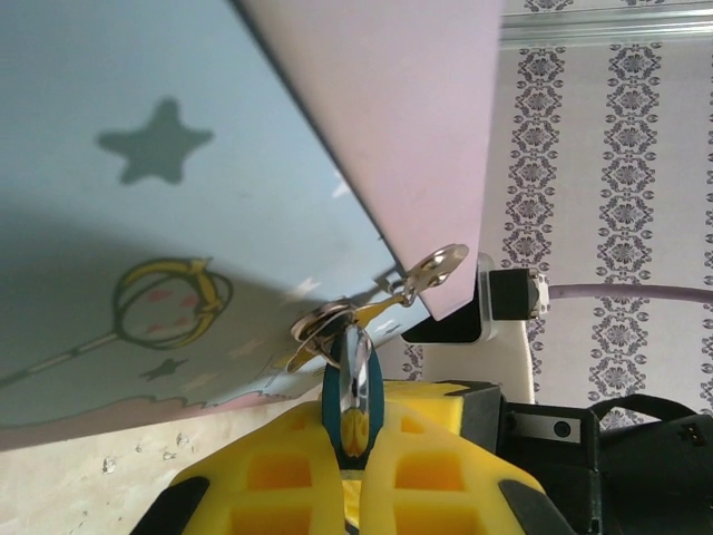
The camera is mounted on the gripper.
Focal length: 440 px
If I'm looking through this camera, how far away is the padlock at (353,401)? Give it in m. Just the number.
Answer:
0.075
Can you tell how far the point at (589,512) is from the camera? Give it in m. Just the number.
Answer:
0.144
If I'm looking through this camera, how far away is the point at (684,307)? Give it in m. Just the number.
Answer:
0.602
Of the point at (149,460) and the point at (548,513), which one is farther from the camera?
Answer:
point at (149,460)
What depth would a depth sensor at the camera report for the point at (427,370)? Give it in m. Just the number.
Answer:
0.206
What's the depth to the point at (615,343)? Give it in m. Just the number.
Answer:
0.618
